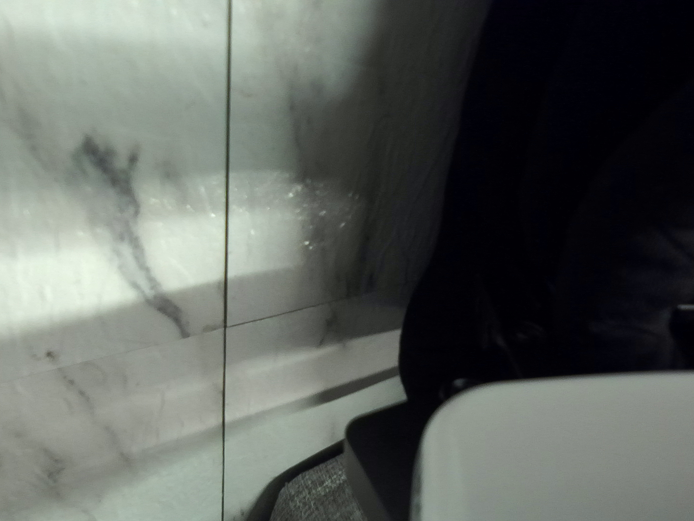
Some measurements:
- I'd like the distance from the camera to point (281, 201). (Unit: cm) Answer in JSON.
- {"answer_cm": 14.6}
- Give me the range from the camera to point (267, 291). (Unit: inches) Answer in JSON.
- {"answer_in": 6.5}
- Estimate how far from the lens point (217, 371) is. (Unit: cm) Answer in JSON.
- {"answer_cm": 17.8}
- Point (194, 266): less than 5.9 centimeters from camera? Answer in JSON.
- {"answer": false}
